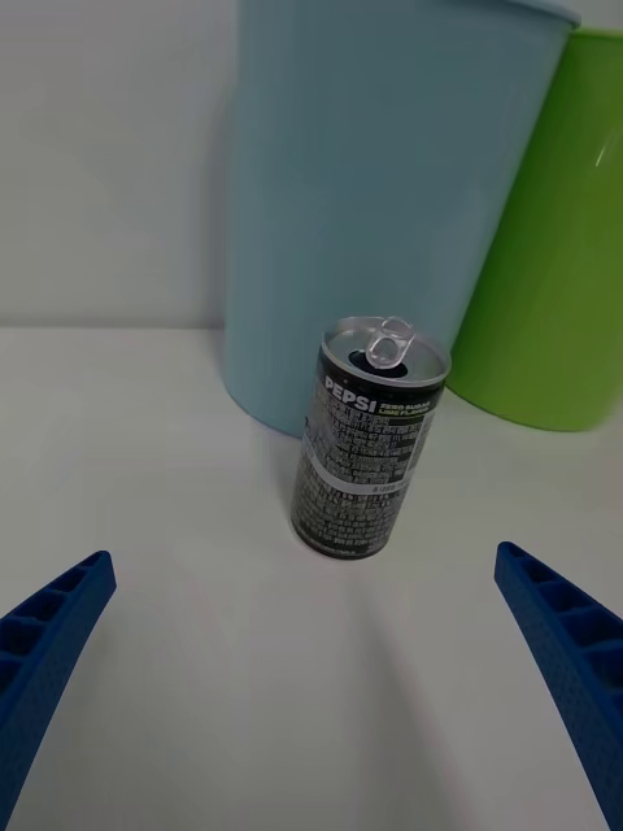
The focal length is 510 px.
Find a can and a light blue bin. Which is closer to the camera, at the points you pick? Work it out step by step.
Can: at (367, 451), depth: about 20.1 cm
Light blue bin: at (375, 195), depth: about 22.9 cm
Comparison: 20.1 < 22.9
Closer: can
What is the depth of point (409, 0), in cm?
18.5
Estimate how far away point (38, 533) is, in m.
0.230
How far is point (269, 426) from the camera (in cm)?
32.2
